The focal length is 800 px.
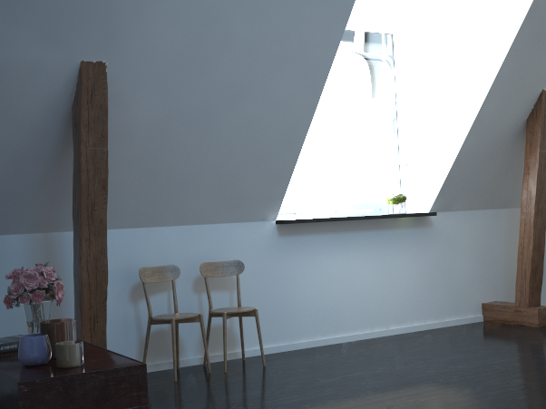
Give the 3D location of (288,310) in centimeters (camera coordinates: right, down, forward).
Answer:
(12, 77, 587)

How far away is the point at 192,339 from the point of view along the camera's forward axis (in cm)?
549

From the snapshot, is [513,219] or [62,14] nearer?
[62,14]

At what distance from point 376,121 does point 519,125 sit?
16.6 m

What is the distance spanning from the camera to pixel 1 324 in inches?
193

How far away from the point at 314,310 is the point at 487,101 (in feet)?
6.68

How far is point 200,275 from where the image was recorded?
554 cm

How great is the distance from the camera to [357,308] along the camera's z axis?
616 centimetres

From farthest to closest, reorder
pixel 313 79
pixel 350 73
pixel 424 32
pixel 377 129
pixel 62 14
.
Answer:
1. pixel 377 129
2. pixel 350 73
3. pixel 424 32
4. pixel 313 79
5. pixel 62 14

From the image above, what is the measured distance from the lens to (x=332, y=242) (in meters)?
6.07

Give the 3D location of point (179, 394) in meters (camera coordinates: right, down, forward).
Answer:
(-0.53, 1.07, 4.56)

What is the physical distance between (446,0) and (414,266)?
6.91ft

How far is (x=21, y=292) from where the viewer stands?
3174 mm

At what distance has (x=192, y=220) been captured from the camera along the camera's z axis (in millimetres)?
5499

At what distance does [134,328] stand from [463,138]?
2851 millimetres

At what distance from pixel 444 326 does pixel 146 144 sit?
305 centimetres

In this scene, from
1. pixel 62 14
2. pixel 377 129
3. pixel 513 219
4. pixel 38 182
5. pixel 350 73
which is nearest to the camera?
pixel 62 14

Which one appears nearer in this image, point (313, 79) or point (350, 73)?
point (313, 79)

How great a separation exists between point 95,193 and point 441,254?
319 cm

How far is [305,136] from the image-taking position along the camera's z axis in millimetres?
5429

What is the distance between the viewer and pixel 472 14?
6.02 metres

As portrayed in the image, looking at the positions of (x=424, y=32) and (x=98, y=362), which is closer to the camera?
(x=98, y=362)

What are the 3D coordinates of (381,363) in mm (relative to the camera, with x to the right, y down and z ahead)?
(698, 1022, 5142)
